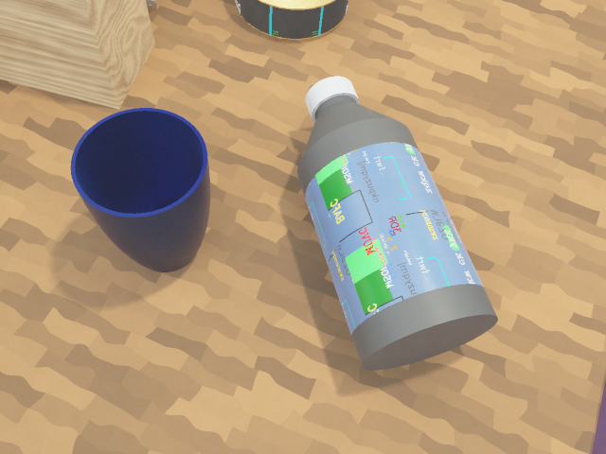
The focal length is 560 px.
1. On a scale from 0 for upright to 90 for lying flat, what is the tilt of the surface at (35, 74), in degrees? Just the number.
0
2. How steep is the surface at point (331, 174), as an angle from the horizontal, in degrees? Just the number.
45
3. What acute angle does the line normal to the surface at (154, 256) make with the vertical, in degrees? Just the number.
82
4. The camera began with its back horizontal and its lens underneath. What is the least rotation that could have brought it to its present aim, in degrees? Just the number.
29
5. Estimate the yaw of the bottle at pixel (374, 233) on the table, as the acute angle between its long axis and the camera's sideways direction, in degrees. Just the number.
74
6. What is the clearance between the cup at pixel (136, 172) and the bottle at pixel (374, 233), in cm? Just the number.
5.1
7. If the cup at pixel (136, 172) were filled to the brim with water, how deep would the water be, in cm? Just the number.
7.6
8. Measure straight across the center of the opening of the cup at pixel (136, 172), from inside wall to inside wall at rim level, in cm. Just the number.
5.6
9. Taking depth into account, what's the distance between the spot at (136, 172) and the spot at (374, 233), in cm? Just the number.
13.1
